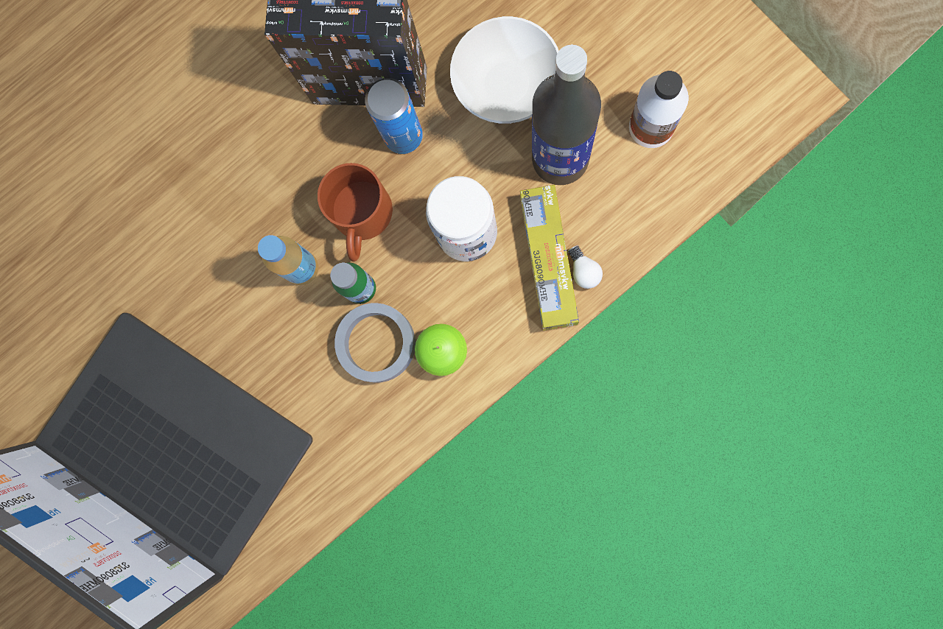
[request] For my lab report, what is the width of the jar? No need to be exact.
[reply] 3 inches
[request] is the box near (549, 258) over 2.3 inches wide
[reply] nope
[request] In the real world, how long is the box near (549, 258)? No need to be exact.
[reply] 7 inches
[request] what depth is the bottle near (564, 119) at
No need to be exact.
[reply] 34 inches
